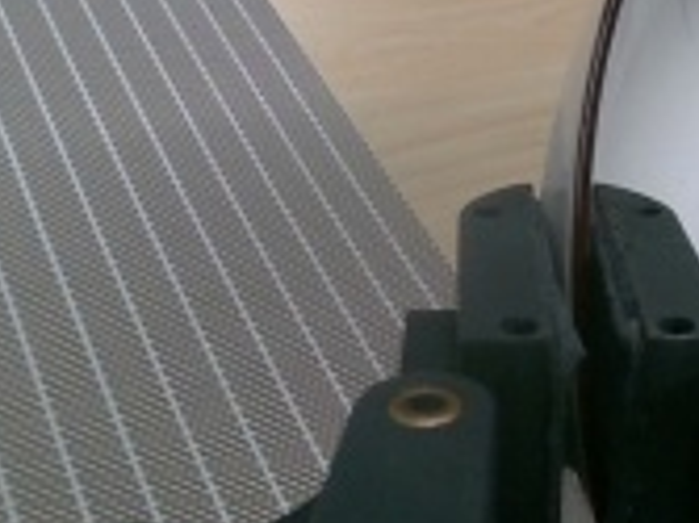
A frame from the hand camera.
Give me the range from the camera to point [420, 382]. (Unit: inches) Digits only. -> 2.9
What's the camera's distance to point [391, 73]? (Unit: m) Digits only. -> 0.324
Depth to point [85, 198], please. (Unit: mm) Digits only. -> 257
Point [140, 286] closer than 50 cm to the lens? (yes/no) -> yes
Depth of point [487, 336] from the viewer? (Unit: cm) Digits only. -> 7.7
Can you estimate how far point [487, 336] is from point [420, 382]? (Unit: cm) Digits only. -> 0.7
